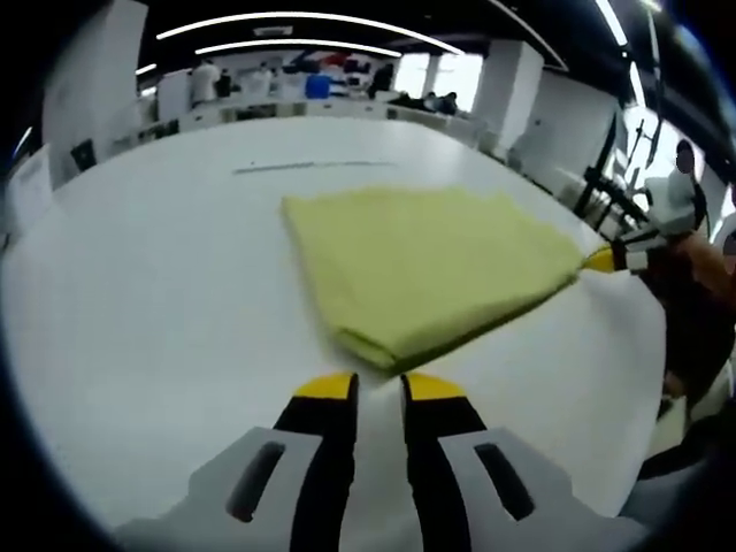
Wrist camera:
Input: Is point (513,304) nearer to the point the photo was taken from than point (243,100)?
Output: yes
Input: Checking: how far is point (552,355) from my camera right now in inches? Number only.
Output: 5.7
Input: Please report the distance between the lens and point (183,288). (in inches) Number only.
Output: 5.4
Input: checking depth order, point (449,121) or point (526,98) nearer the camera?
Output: point (449,121)
